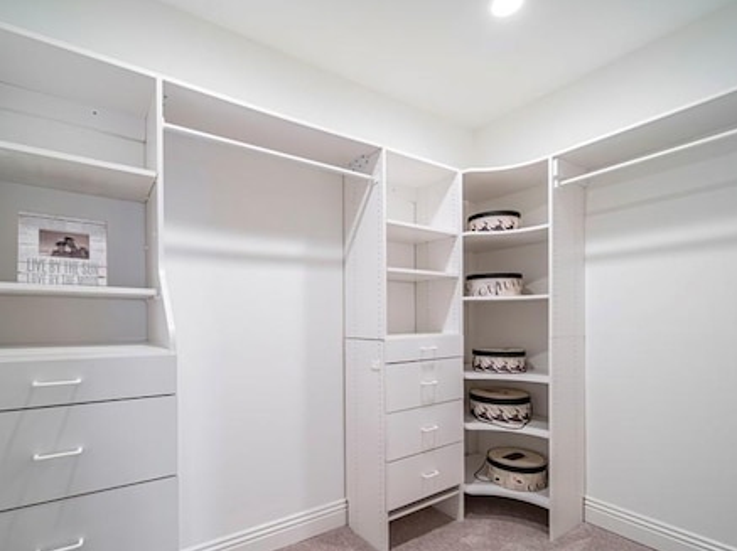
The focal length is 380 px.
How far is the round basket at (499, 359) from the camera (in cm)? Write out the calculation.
Opposite edges: (471, 360), (527, 360)
True size ≈ 32.6 cm
Size in the image = 527 - 471 = 56 px
Depth = focal length · true size / size in the image = 380 · 32.6 / 56 = 221.2 cm
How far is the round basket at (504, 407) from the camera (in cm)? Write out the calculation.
Opposite edges: (468, 404), (532, 409)
True size ≈ 36.9 cm
Size in the image = √((532 - 468)² + (409 - 404)²) = 64 px
Depth = focal length · true size / size in the image = 380 · 36.9 / 64 = 219.1 cm
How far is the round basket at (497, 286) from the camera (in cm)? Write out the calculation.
Opposite edges: (464, 285), (523, 284)
True size ≈ 34.1 cm
Size in the image = √((523 - 464)² + (285 - 284)²) = 59 px
Depth = focal length · true size / size in the image = 380 · 34.1 / 59 = 219.6 cm
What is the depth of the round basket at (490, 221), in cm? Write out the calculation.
Opposite edges: (466, 222), (521, 219)
True size ≈ 32.1 cm
Size in the image = √((521 - 466)² + (222 - 219)²) = 55 px
Depth = focal length · true size / size in the image = 380 · 32.1 / 55 = 221.8 cm
